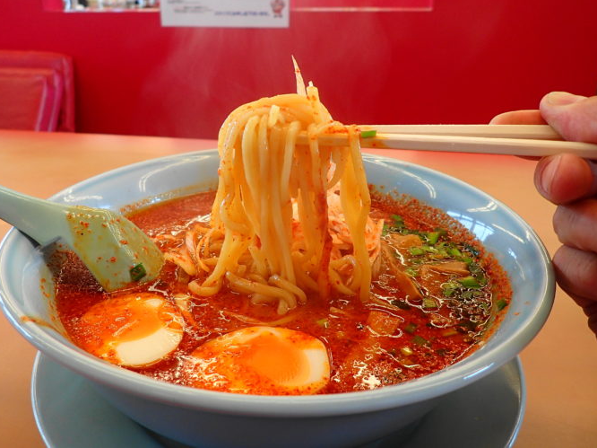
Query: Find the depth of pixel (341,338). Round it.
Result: I'd estimate 32 centimetres.
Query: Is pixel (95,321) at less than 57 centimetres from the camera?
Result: yes
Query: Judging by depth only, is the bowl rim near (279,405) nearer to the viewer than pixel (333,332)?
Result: yes
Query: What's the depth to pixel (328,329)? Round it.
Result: That's 33 centimetres.
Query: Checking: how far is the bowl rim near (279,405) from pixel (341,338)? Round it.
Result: Just about 10 centimetres.
